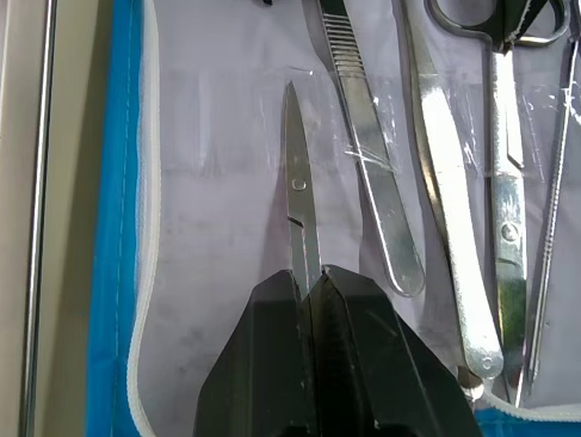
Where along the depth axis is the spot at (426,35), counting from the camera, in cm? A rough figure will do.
15 centimetres
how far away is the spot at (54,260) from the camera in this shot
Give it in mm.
121 millimetres
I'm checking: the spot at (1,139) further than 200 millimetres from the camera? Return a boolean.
False
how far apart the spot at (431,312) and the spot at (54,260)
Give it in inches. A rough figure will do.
4 inches
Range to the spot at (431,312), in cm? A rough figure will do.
12 centimetres
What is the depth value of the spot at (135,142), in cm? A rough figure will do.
12 centimetres
